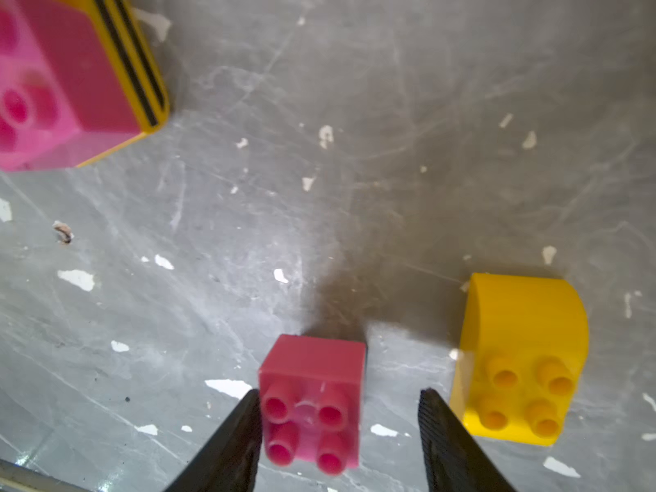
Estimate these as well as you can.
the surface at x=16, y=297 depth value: 15.4 cm
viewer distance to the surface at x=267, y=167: 10.6 cm
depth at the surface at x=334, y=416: 9.0 cm
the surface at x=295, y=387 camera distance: 9.0 cm
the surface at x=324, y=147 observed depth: 10.0 cm
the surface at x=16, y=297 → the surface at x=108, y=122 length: 13.9 cm
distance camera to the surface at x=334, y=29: 8.9 cm
